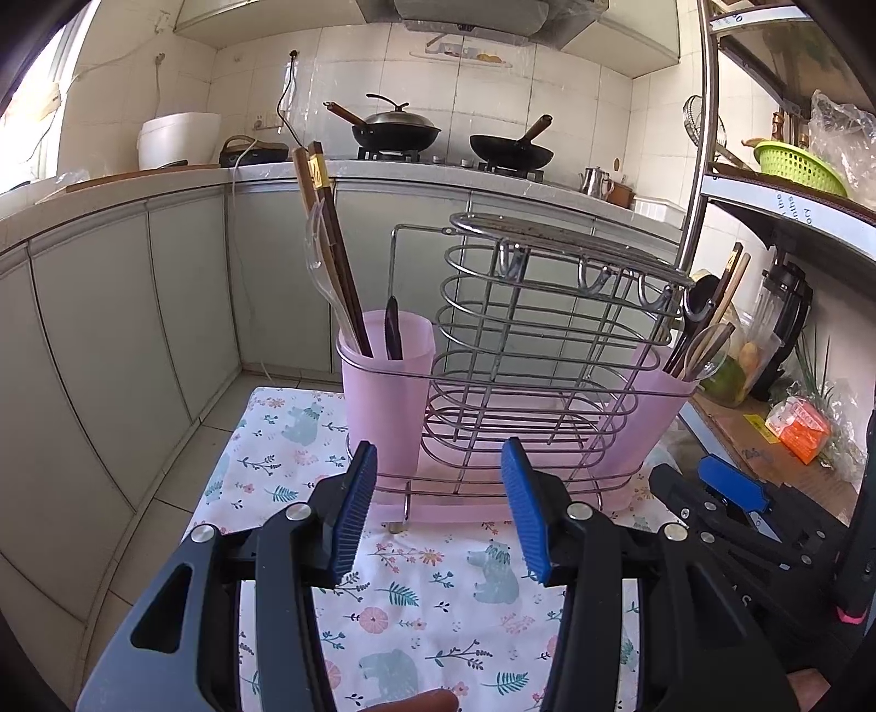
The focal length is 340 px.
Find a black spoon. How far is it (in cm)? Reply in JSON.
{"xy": [698, 297], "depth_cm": 22.3}
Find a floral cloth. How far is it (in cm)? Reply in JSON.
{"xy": [433, 607], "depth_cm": 20.2}
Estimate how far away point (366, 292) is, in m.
1.016
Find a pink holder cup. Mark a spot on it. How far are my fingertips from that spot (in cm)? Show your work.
Where the fingertips would meet: at (438, 449), depth ≈ 13.1 cm
Pink holder cup: at (384, 404), depth ≈ 19.9 cm
Forward = object depth − fingertip depth = 19.9 − 13.1 = 6.8 cm
Right of the fingertips ≈ -3.2 cm
Down from the fingertips ≈ -0.9 cm
Distance = √(forward² + right² + down²) = √(6.8² + (-3.2)² + (-0.9)²) = 7.6 cm
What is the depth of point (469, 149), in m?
1.261
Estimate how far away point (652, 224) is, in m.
0.884
